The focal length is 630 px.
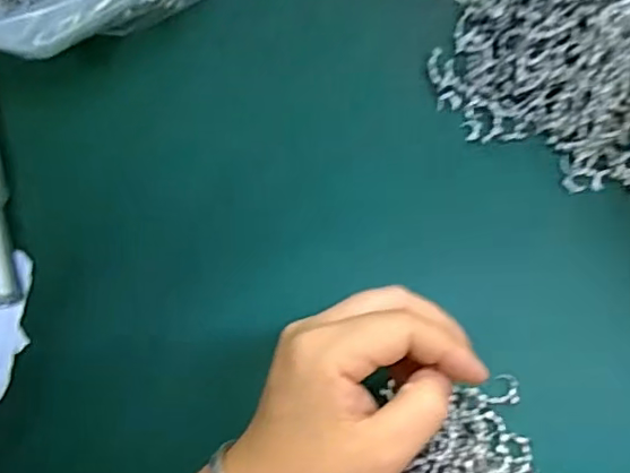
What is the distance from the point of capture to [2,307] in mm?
331

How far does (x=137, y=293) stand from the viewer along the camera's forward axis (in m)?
0.36

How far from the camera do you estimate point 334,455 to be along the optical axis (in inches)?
8.99

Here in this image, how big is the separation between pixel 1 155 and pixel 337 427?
24.7 centimetres

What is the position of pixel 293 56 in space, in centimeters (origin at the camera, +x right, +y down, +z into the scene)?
(-1.3, -9.7, 37.2)

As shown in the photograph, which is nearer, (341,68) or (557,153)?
(557,153)

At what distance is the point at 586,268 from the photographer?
0.33m

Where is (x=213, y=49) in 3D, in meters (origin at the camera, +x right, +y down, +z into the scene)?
(-0.059, -0.103, 0.375)

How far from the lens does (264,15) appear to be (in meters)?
0.37

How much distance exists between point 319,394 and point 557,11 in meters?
0.22

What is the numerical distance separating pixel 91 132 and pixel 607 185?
10.82 inches

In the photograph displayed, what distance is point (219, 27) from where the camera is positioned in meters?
0.38

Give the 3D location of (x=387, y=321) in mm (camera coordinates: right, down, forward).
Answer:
(28, 34, 243)

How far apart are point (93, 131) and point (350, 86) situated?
0.477 feet

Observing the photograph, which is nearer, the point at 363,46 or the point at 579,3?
the point at 579,3

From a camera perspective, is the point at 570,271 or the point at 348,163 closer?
the point at 570,271

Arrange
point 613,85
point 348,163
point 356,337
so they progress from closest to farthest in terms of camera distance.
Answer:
point 356,337 < point 613,85 < point 348,163

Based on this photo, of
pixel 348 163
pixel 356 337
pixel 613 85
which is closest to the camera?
pixel 356 337

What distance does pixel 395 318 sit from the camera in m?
0.24

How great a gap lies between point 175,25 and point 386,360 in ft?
0.77

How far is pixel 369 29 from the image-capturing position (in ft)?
1.20

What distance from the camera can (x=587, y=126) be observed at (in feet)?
1.06
